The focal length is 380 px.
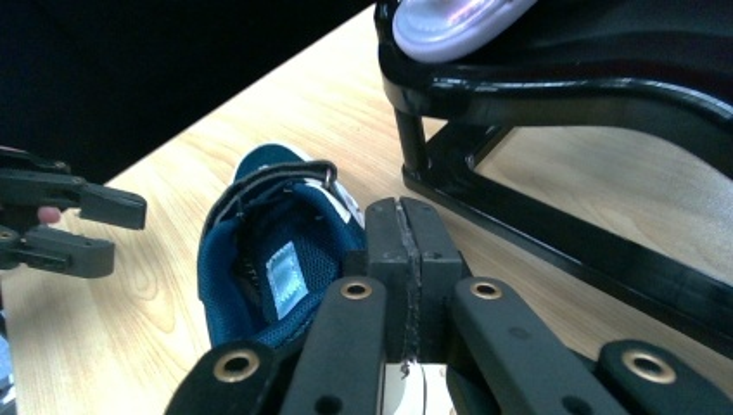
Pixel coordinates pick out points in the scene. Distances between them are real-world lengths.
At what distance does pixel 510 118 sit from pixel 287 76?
1.086ft

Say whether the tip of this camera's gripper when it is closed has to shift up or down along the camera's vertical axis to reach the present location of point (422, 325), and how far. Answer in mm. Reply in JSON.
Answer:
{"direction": "down", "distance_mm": 18}

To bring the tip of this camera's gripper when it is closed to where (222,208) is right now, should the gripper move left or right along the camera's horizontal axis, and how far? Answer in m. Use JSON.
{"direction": "left", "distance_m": 0.072}

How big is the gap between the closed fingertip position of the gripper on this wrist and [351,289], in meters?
0.04

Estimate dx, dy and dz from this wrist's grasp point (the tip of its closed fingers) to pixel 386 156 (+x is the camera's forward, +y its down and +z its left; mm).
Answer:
(190, -47, -8)

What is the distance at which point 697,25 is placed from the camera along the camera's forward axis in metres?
0.13

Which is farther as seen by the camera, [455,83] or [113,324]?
[113,324]

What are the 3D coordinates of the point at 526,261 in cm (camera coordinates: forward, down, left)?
(21.5, 3.2, -9.2)

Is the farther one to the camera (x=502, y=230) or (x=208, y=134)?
(x=208, y=134)

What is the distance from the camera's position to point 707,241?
19.7cm

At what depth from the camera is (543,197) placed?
24.0 centimetres

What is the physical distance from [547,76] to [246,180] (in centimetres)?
13.1

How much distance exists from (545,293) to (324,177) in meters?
0.13

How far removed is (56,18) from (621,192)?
3.483ft

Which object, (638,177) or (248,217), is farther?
(638,177)

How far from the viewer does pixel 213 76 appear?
1022 mm

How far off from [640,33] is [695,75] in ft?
0.10

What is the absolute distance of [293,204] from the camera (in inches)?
7.10

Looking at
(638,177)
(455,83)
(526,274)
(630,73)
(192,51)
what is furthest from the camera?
(192,51)

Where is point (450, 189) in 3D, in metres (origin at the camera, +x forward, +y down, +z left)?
(0.248, -0.011, -0.056)

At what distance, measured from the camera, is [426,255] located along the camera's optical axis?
7.6cm

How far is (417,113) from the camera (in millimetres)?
179

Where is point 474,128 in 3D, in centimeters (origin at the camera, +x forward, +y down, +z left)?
(28.1, -5.8, -8.1)

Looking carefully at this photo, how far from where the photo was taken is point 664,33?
0.447ft

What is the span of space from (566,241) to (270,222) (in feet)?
0.52

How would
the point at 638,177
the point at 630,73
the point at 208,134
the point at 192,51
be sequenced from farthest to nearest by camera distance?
the point at 192,51 > the point at 208,134 > the point at 638,177 > the point at 630,73

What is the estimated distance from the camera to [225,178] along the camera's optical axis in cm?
33.5
